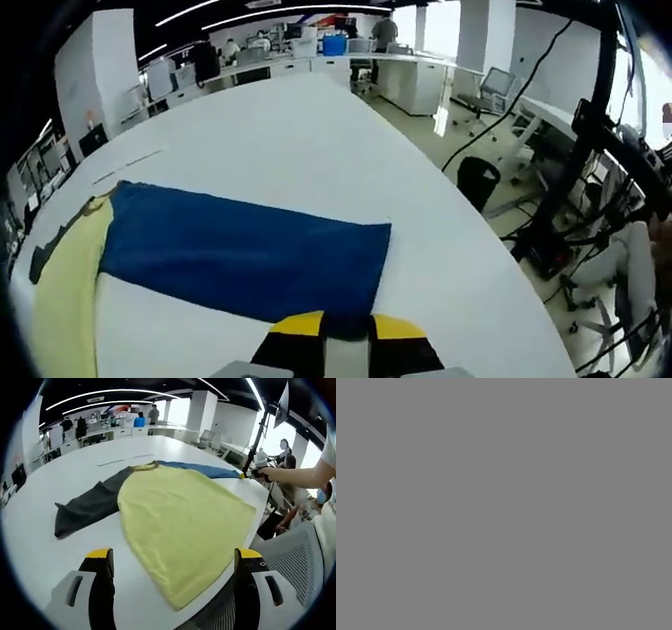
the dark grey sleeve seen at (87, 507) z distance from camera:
21.7 centimeters
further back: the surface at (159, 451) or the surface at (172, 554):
the surface at (159, 451)
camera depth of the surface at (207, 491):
34.0 centimeters
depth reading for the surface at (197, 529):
22.9 centimeters
